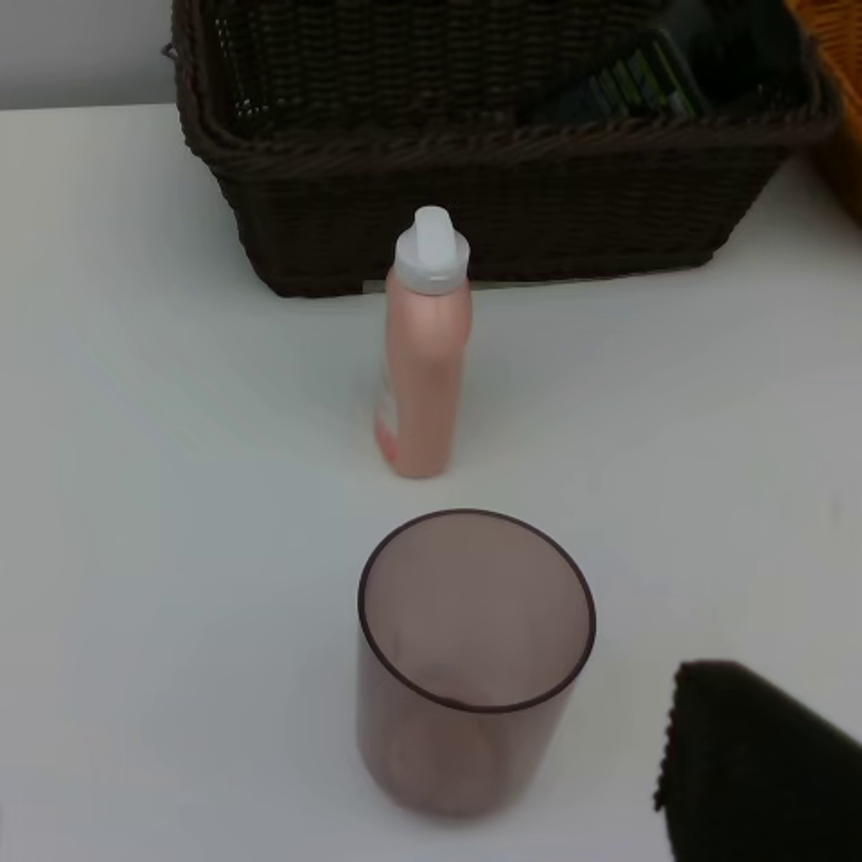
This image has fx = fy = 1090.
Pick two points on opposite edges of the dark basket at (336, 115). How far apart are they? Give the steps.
Real size ≈ 26.5 cm
Opposite edges: (191, 148), (801, 148)
Size in the image = 801 - 191 = 610 px
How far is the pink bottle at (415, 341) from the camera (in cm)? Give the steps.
Real size ≈ 3.1 cm
Opposite edges: (387, 339), (466, 345)
Size in the image = √((466 - 387)² + (345 - 339)²) = 79 px
Distance from the camera = focal length × real size / size in the image = 1090 × 3.1 / 79 = 42.8 cm
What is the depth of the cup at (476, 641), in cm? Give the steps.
Real size ≈ 10.4 cm
Opposite edges: (476, 510), (476, 814)
Size in the image = 814 - 510 = 304 px
Distance from the camera = focal length × real size / size in the image = 1090 × 10.4 / 304 = 37.3 cm
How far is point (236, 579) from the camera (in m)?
0.438
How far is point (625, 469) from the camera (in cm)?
47.6
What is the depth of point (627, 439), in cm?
48.8
